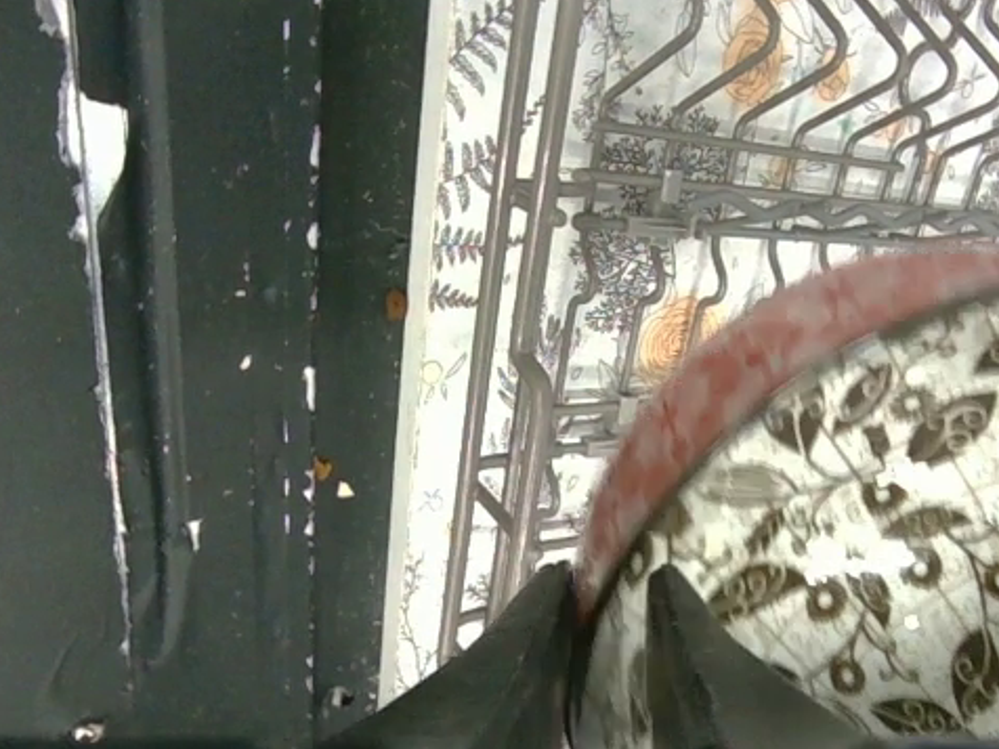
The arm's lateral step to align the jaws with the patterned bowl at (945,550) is 6.7 cm right.
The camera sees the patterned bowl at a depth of 18.1 cm.
